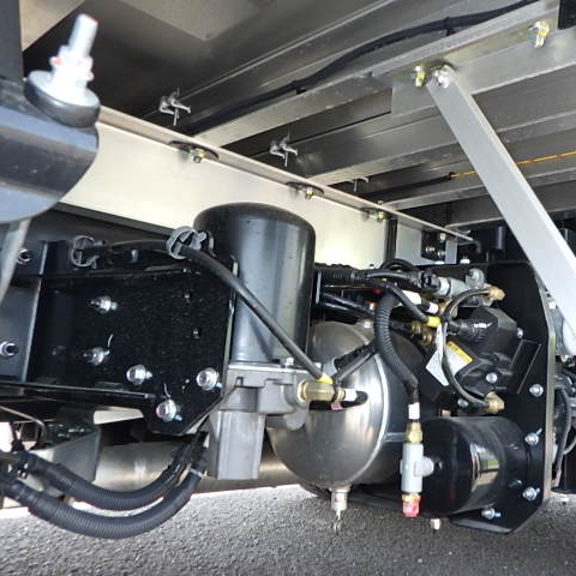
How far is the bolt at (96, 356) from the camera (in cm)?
73.7
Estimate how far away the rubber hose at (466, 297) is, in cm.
106.0
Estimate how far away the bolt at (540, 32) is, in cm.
72.0
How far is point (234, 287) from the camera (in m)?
0.678
